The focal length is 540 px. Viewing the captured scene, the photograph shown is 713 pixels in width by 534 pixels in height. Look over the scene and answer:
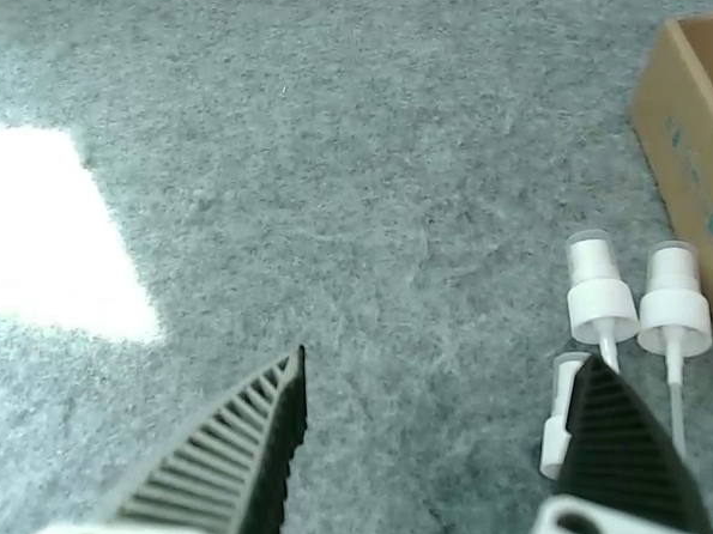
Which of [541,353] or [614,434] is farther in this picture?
[541,353]

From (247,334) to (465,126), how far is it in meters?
0.142

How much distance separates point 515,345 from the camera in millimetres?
200

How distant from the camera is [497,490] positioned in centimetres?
17.6

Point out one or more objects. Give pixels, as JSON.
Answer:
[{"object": "cardboard box", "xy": [687, 108]}]

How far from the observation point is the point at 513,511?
0.172 metres

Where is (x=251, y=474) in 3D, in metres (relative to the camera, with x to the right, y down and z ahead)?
(-0.017, 0.034, 0.088)

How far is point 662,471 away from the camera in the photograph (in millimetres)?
83

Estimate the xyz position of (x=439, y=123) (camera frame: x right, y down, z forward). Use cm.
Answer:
(4.0, -6.9, 26.2)

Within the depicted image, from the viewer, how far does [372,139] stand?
0.859 feet

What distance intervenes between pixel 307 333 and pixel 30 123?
21.2cm

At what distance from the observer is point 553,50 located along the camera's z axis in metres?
0.282

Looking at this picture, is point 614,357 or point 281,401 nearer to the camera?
point 281,401

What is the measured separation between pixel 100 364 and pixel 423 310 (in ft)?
0.420

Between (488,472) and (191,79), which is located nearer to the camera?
(488,472)

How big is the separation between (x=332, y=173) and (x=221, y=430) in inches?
6.81

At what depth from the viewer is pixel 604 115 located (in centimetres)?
25.6

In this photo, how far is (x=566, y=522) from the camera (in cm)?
7.4
